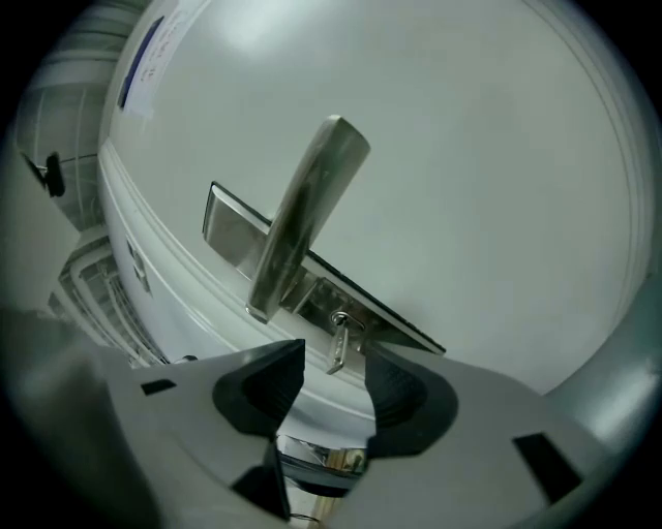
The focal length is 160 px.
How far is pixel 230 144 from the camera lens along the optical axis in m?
0.11

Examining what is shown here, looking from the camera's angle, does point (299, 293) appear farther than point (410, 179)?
Yes

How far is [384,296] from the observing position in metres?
0.14

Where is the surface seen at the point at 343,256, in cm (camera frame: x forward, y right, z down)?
(13.4, 0.8, -0.7)

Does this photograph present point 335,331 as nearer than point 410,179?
No

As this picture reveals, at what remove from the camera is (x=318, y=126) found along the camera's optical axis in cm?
9.5

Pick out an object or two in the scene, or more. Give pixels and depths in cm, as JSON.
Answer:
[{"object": "key", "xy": [339, 342], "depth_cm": 12.5}]

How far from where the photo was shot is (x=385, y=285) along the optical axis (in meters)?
0.14

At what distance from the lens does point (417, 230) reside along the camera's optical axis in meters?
0.11

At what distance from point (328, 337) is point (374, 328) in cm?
6.8

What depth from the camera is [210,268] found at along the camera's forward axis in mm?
191

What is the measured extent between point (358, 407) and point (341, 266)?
0.941 ft

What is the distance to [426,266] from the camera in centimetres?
12.0

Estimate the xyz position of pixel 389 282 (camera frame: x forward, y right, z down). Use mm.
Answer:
(134, 49, 15)

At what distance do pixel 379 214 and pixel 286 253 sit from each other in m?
0.08

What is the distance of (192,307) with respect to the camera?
21.1 cm

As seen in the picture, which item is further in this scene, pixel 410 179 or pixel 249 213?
pixel 249 213

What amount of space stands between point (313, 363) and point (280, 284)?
190mm
